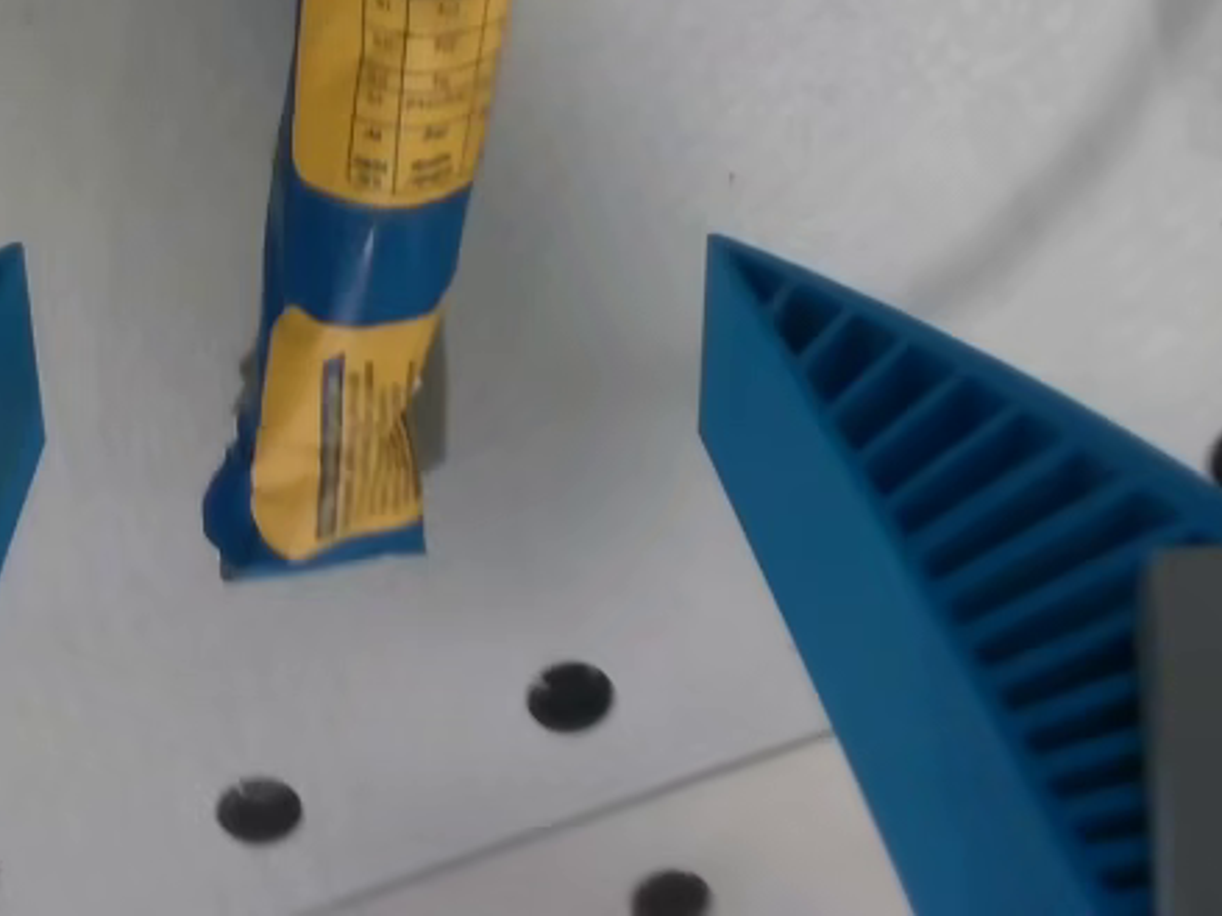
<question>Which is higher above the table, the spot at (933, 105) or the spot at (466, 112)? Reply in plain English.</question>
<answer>The spot at (466, 112) is higher.</answer>
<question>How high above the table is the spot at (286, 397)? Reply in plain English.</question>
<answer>It's 0.030 meters up.</answer>
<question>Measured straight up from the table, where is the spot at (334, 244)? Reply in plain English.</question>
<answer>Its height is 0.034 meters.</answer>
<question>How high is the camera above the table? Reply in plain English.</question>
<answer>It's 0.274 meters up.</answer>
